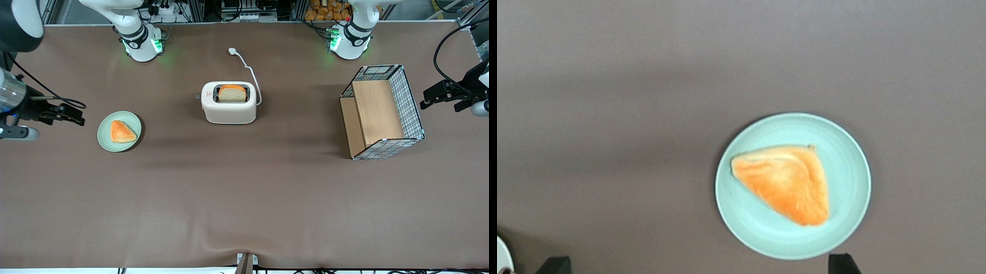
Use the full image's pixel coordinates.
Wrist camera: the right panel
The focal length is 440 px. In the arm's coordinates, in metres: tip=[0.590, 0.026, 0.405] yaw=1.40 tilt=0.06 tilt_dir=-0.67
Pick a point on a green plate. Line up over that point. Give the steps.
Green plate: pixel (744, 220)
Where the gripper would land: (735, 86)
Gap right in the picture: about 0.008 m
Gap up in the picture: about -0.178 m
Picture right, in the arm's axes = (cos(yaw), sin(yaw)) = (cos(1.40), sin(1.40)) = (0.170, 0.985)
Picture up, in the arm's axes = (-sin(yaw), cos(yaw)) = (-0.985, 0.170)
Move = gap right * picture right + gap up * picture up = 0.008 * (0.170, 0.985) + (-0.178) * (-0.985, 0.170) = (0.177, -0.022) m
New position = tip + move = (0.590, 0.026) + (0.177, -0.022) = (0.767, 0.004) m
Distance to move = sqrt(0.177^2 + (-0.022)^2) = 0.178 m
Lined up already (within 0.02 m)? 0.178 >= 0.02, so no
